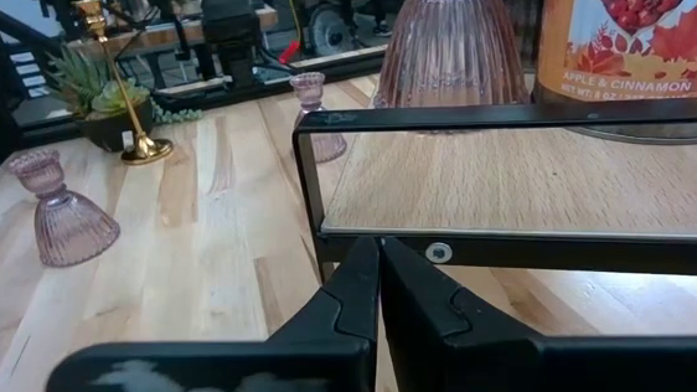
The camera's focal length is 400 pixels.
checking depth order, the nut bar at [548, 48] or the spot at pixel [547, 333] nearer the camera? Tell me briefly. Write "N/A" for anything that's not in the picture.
N/A

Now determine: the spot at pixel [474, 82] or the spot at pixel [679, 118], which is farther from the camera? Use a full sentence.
Between the spot at pixel [679, 118] and the spot at pixel [474, 82], the one that lies farther from the camera is the spot at pixel [474, 82].

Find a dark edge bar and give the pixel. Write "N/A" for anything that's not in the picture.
[522, 120]

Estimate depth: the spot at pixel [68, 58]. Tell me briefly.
The depth of the spot at pixel [68, 58] is 53.5 cm.

